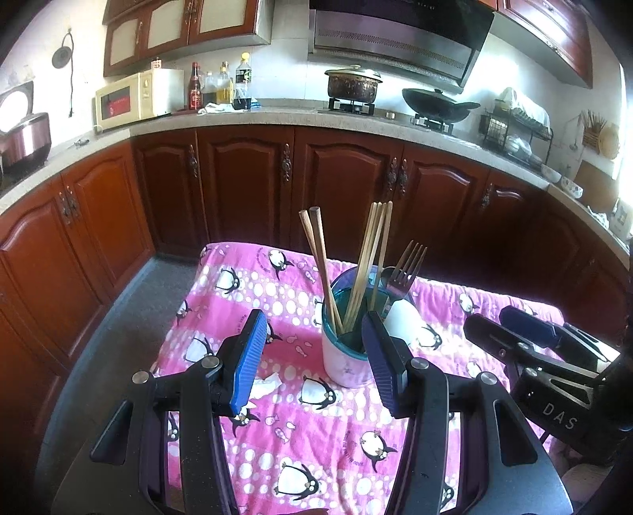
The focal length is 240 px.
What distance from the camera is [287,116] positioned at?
740mm

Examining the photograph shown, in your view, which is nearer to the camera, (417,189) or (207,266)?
(207,266)

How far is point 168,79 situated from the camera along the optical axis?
2.866 ft

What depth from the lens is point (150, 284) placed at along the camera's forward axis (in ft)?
3.57

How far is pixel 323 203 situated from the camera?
3.128 ft

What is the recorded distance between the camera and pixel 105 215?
75.9 centimetres

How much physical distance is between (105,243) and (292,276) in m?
0.95

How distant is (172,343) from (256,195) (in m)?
0.73

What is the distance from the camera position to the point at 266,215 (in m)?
1.01

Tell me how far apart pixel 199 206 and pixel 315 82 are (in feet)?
2.98

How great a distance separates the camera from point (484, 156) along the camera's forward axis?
0.72m

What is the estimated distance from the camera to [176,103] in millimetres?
1019

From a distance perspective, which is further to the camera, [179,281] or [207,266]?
[179,281]

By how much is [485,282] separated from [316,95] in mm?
1402

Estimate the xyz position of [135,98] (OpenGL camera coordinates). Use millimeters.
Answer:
(-931, 838, -805)

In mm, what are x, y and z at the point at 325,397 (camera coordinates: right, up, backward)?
(18, -194, -302)

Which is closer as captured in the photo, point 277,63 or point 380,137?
point 380,137

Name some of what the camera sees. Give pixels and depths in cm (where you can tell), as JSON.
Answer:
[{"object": "pink penguin-print cloth", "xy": [277, 432], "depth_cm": 25.4}, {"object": "lidded pot", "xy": [352, 82], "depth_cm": 78.3}, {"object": "metal fork", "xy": [404, 266]}, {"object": "cream microwave", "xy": [139, 99], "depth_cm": 81.2}, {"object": "black wok", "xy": [439, 106], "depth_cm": 77.9}]
